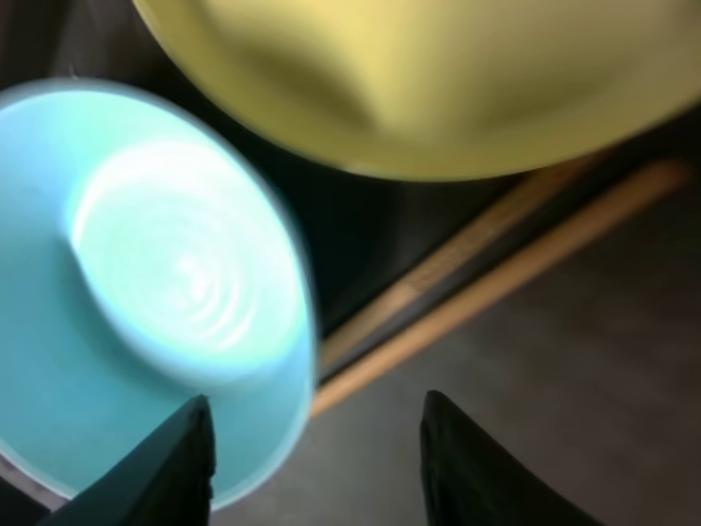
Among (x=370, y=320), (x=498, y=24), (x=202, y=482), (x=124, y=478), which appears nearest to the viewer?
(x=124, y=478)

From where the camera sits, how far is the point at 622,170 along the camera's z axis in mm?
142

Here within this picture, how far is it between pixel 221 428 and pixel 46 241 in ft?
0.297

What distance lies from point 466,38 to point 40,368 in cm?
17.4

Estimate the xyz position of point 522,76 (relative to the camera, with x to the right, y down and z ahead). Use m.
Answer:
(0.048, -0.053, 0.139)

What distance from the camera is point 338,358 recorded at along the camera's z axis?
16.9 centimetres

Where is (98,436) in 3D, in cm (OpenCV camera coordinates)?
(-8.8, 6.1, 15.8)

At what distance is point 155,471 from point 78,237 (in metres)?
0.131

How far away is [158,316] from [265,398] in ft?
0.167

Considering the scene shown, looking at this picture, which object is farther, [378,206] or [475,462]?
[378,206]

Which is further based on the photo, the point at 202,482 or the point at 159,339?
the point at 159,339

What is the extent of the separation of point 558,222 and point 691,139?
0.040m

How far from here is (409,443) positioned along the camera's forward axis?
0.569 feet

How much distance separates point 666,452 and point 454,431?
0.124 metres

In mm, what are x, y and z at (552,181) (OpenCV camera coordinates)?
(59, -24, 145)

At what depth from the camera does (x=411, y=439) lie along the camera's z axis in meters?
0.173

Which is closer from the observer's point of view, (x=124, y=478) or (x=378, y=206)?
(x=124, y=478)

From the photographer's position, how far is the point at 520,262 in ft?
0.498

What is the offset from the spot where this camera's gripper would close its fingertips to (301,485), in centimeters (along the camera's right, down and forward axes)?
(-1.1, 5.3, 9.0)

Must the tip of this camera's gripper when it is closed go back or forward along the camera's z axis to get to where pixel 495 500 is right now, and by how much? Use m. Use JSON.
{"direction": "back", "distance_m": 0.034}

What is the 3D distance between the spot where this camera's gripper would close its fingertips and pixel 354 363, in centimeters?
7.4

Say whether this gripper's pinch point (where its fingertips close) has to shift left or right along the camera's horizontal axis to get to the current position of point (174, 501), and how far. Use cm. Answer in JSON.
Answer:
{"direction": "left", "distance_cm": 1.8}

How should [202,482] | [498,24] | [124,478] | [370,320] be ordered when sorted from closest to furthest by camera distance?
[124,478]
[202,482]
[498,24]
[370,320]

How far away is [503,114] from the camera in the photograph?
141mm

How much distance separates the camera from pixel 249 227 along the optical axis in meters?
0.158

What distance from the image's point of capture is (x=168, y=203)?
0.160 meters

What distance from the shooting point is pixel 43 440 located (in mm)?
147
